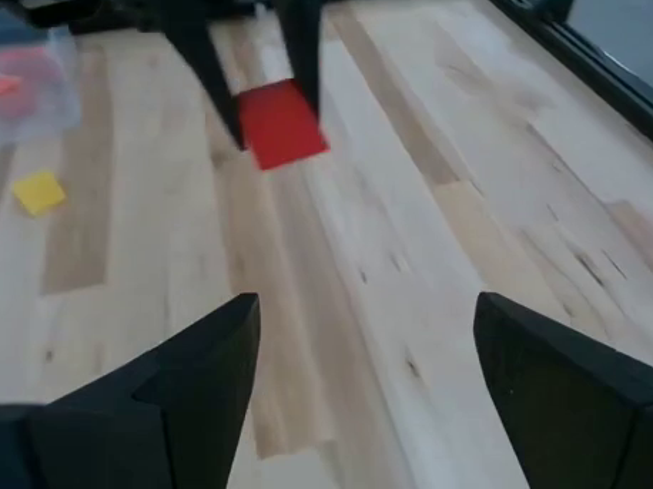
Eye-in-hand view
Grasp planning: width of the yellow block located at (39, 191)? 31 millimetres
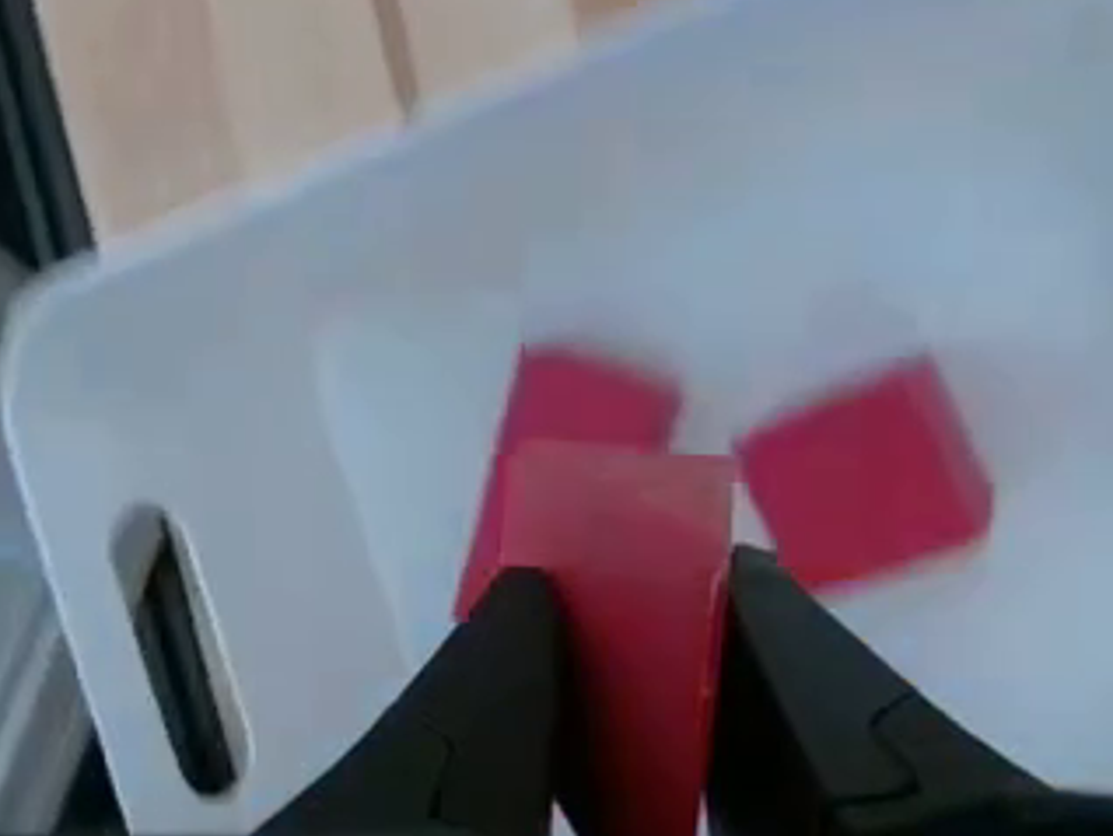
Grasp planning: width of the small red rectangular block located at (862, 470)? 36 millimetres
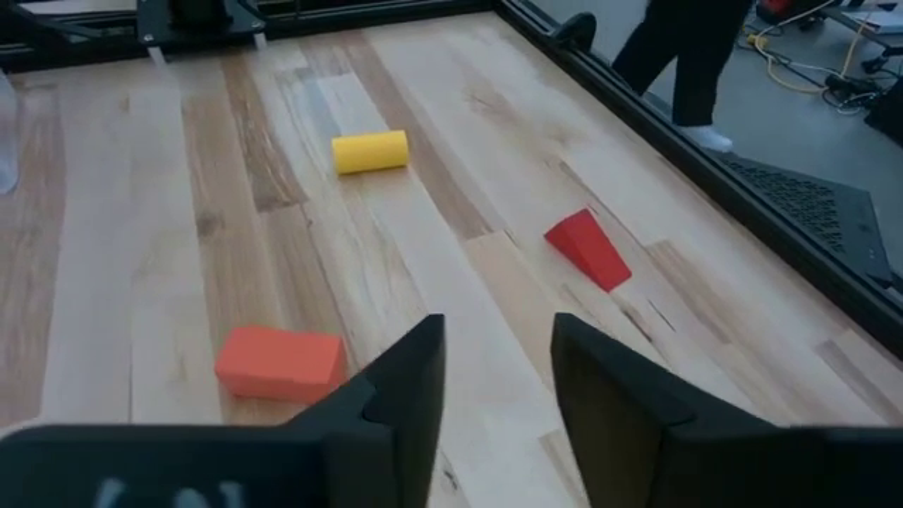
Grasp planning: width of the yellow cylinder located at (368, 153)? 28 millimetres
